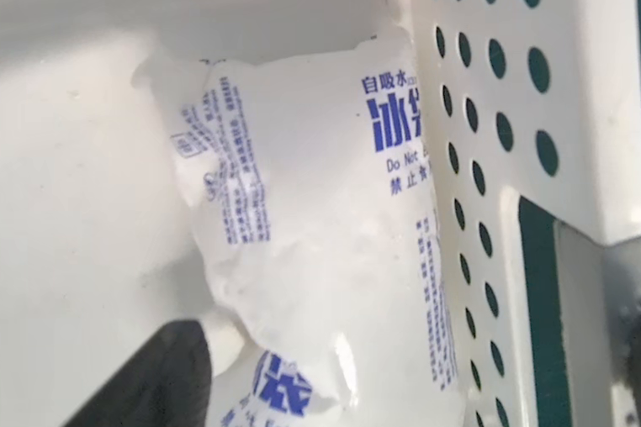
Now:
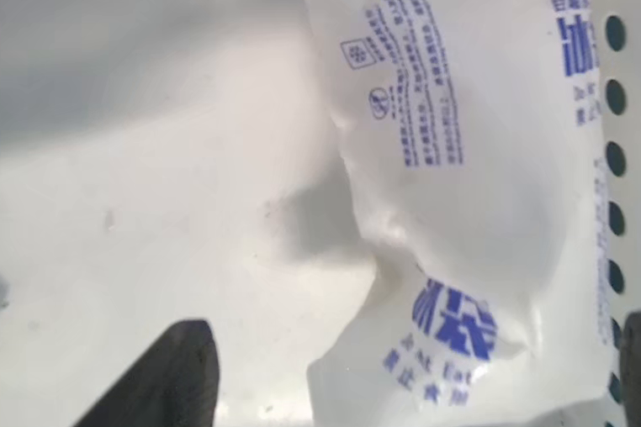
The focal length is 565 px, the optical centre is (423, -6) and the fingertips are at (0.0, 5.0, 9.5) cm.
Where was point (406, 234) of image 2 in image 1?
[235, 303]
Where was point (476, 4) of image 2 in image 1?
[288, 95]
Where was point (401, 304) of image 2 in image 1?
[249, 365]
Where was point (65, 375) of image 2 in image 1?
out of view
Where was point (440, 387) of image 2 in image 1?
out of view
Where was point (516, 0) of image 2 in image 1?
[328, 87]
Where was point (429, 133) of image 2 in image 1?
[243, 214]
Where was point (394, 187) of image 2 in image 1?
[222, 262]
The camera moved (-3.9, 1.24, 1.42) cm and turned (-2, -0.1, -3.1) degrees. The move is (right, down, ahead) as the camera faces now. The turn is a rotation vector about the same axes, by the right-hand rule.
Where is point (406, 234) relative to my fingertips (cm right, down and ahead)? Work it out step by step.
Match in image 1: (235, 303)
Lens distortion: small
With the camera's turn undone = (235, 303) rotated by (2, 0.1, 3.1) degrees = (224, 267)
Shift in x = 224 − 406 = -182 px
Pixels from centre = 224 − 423 = -199 px
Depth = (focal length × move right − pixels from centre × move ahead) / shift = (565 × (-3.9) − (-199) × 1.42) / (-182) = (-2203.5 − (-282.58)) / (-182) = -1920.92 / (-182) = 10.6 cm
Right of the camera ≈ -0.3 cm
Down from the camera ≈ 4.2 cm
Offset = (right, down, depth) − fingertips = (-0.3, 4.2, 10.6) − (0.0, 5.0, 9.5) = (-0.3, -0.8, 1.1) cm
Would the fingertips close on that exact spot? maybe
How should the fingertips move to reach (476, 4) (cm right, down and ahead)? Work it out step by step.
Match in image 1: (288, 95)
Lens distortion: small
With the camera's turn undone = (288, 95) rotated by (2, 0.1, 3.1) degrees = (285, 67)
Shift in x = 285 − 476 = -191 px
Pixels from centre = 285 − 423 = -138 px
Depth = (focal length × move right − pixels from centre × move ahead) / shift = (565 × (-3.9) − (-138) × 1.42) / (-191) = (-2203.5 − (-195.96)) / (-191) = -2007.54 / (-191) = 10.5 cm
Right of the camera = (x − centre x) × depth / focal length = (476 − 423) × 10.5 / 565 = 1.0 cm
Down from the camera = (y − centre y) × depth / focal length = (4 − (-6)) × 10.5 / 565 = 0.2 cm
Offset = (right, down, depth) − fingertips = (1.0, 0.2, 10.5) − (0.0, 5.0, 9.5) = (1.0, -4.8, 1.0) cm
Would the fingertips close on that exact spot? no
